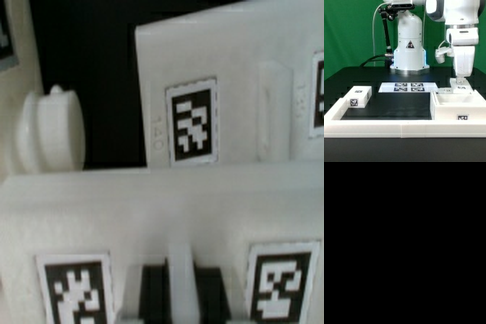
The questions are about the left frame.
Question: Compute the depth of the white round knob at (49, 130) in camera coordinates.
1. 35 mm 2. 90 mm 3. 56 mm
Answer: 2

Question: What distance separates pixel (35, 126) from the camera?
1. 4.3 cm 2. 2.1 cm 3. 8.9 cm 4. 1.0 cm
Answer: 3

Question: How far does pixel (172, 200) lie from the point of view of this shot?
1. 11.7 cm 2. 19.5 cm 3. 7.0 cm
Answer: 3

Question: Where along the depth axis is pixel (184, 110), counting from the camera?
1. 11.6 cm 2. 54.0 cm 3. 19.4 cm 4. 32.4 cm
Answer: 1

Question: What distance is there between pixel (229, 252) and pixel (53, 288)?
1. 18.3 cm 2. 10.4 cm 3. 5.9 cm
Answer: 3

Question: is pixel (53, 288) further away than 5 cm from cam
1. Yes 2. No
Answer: 1

